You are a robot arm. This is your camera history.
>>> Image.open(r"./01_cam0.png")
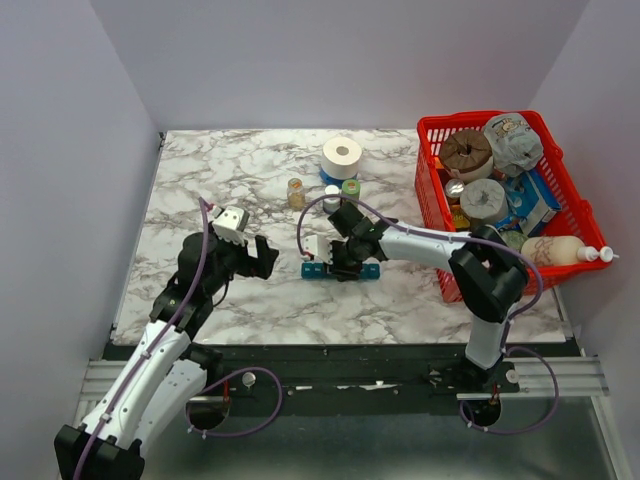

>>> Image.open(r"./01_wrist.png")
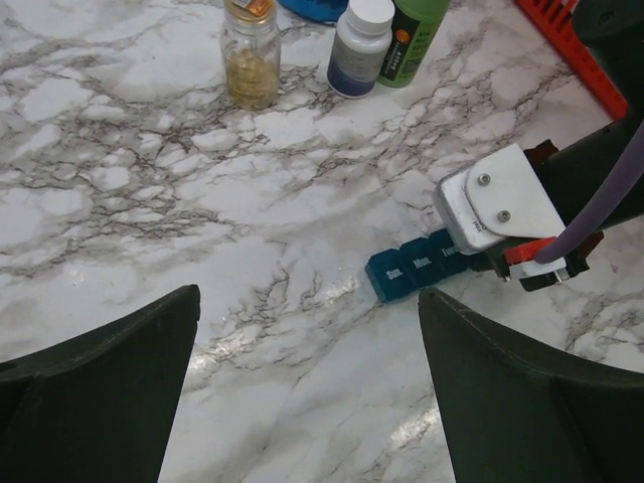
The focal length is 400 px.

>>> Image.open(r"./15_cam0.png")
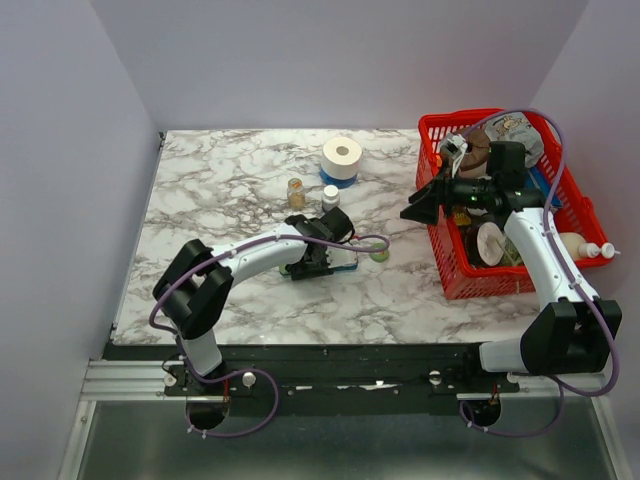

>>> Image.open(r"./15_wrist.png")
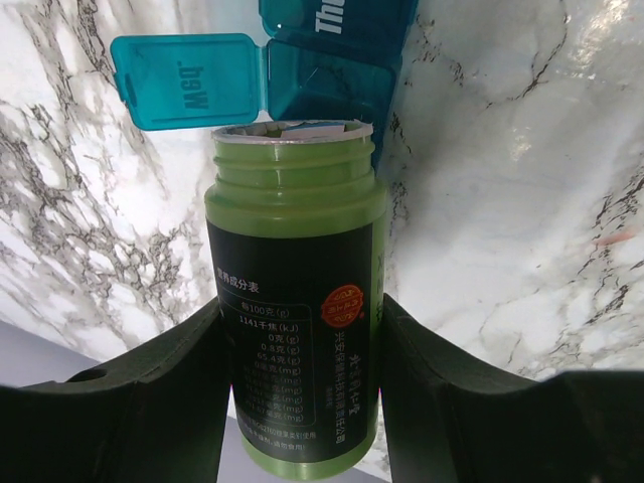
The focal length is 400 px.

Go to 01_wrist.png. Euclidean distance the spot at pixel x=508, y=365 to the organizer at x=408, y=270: 24 cm
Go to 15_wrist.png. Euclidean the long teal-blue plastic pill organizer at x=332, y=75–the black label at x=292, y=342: 7 cm
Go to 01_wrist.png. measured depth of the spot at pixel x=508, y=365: 8 cm
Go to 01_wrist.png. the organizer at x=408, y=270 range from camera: 32 cm
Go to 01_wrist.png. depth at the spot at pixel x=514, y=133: 42 cm
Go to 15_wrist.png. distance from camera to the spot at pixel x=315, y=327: 10 cm
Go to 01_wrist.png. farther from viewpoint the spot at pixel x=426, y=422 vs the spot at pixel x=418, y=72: the spot at pixel x=418, y=72
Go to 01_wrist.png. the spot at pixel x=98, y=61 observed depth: 37 cm
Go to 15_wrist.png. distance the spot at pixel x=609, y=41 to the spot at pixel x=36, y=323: 61 cm
